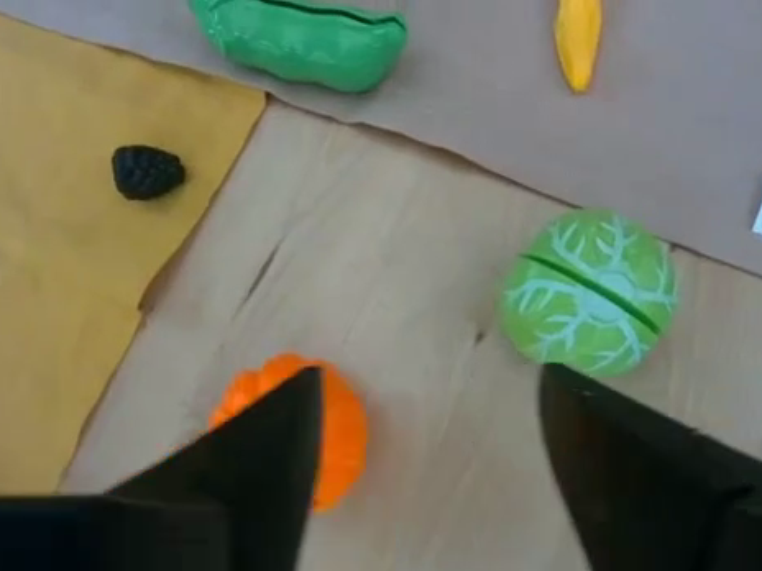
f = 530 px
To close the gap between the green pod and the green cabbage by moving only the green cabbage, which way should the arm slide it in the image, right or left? left
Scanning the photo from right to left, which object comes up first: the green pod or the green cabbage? the green cabbage
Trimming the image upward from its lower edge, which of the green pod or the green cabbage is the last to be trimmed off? the green pod
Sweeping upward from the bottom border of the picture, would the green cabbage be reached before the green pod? yes
